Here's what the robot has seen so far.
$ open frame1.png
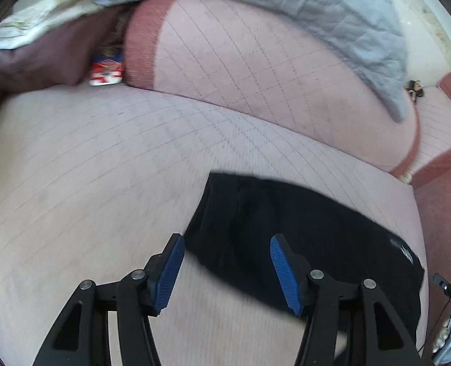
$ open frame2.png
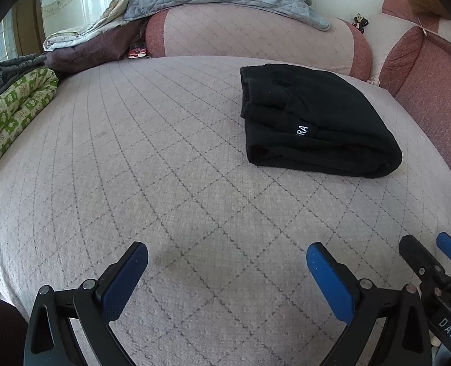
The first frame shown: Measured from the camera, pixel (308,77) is 0.259 metres away.
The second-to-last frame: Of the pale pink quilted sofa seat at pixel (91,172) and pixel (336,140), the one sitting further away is pixel (336,140).
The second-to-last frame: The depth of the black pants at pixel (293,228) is 0.203 metres.
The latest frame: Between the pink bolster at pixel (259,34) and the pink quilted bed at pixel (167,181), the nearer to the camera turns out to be the pink quilted bed.
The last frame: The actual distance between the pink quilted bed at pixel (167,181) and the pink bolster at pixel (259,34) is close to 0.539 metres.
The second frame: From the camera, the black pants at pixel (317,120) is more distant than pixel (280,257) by 0.031 metres.
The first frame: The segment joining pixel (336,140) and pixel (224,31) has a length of 0.302 metres.
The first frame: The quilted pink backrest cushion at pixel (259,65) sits 0.257 metres from the camera.
